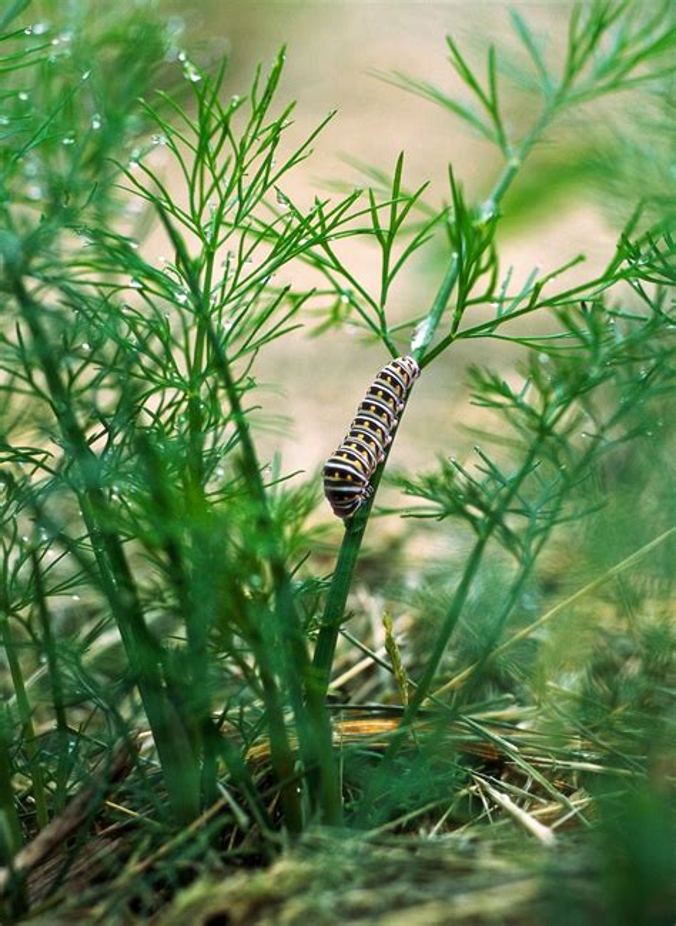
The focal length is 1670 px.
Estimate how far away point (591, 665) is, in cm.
46.2
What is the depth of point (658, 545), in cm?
40.0
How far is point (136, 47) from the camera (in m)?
0.460
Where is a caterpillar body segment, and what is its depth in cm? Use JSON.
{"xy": [368, 438], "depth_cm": 35.9}
